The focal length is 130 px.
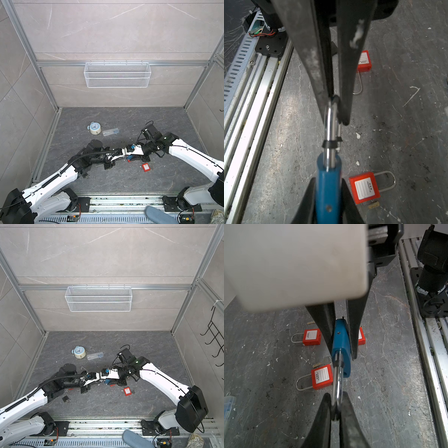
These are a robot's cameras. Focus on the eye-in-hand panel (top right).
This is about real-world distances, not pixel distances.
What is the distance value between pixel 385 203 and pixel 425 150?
5.27 inches

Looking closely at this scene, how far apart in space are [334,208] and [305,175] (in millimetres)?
206

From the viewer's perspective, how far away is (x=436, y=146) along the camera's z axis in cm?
28.7

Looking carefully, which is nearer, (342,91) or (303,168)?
(342,91)

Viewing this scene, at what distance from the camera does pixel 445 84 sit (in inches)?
13.27

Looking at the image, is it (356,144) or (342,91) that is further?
(356,144)

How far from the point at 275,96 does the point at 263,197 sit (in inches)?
7.65

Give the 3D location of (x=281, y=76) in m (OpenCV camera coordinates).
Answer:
(-0.137, -0.085, 0.307)

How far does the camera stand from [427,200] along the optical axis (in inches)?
10.00

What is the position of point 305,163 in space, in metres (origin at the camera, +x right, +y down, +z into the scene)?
(-0.063, 0.097, 0.251)

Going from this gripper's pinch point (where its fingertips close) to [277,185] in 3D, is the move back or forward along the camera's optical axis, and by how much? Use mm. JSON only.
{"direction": "forward", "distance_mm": 141}

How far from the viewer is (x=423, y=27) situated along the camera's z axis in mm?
393

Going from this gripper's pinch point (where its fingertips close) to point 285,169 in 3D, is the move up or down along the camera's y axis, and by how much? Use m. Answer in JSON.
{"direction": "down", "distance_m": 0.057}

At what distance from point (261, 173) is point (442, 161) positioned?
1.210ft

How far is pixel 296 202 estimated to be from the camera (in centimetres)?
23.0

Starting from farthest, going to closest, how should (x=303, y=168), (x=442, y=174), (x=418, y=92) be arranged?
(x=418, y=92)
(x=442, y=174)
(x=303, y=168)

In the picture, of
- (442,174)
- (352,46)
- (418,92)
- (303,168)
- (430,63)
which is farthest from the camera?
(430,63)

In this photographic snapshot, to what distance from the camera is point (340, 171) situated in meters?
0.07

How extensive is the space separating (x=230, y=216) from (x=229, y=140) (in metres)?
0.13

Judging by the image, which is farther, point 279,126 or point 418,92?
point 418,92

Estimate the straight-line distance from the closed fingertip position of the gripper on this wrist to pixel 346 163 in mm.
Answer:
174

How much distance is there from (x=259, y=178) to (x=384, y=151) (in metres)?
0.25

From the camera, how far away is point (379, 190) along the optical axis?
24.6 centimetres

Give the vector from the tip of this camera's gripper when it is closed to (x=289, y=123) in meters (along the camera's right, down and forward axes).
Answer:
(-0.097, -0.027, 0.178)

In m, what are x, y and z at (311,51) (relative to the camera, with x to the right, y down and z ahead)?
(-0.013, -0.029, 0.064)

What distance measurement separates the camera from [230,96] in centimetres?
27.5

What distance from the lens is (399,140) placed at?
28.3 cm
